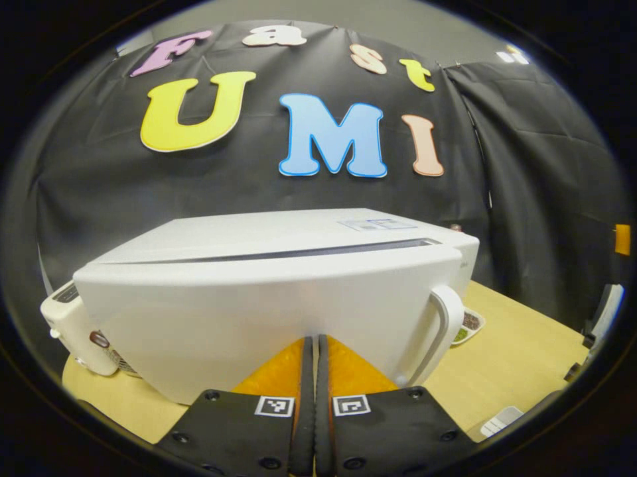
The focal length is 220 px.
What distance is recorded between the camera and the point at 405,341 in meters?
0.17

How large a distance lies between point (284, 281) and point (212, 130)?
1.826 feet

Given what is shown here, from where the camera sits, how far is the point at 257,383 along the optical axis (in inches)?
3.15

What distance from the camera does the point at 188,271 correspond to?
4.46 inches

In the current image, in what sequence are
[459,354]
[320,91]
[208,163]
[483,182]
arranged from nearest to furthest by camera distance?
[459,354] → [208,163] → [320,91] → [483,182]

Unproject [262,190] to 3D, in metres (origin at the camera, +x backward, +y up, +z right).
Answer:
(-0.545, 0.148, -0.150)

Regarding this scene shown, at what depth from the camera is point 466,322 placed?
373 mm

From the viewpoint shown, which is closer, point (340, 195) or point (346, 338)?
point (346, 338)

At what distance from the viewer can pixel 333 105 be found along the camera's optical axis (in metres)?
0.57

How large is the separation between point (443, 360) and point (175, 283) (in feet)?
1.42

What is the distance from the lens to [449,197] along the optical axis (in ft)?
2.49

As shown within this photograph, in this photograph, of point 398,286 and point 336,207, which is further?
point 336,207

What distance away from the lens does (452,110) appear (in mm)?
754

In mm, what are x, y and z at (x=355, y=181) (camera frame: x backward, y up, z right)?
(-630, 202, 117)

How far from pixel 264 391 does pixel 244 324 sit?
5.9 centimetres

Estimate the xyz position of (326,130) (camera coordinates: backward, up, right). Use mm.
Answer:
(-573, 375, 28)

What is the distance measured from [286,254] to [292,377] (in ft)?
0.33

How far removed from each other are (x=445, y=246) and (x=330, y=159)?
0.50 m

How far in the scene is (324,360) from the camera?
0.344 ft

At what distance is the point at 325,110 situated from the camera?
1.839 feet

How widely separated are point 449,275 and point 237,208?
1.684 feet

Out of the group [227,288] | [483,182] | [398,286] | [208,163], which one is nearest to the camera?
[227,288]

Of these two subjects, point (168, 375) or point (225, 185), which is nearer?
point (168, 375)
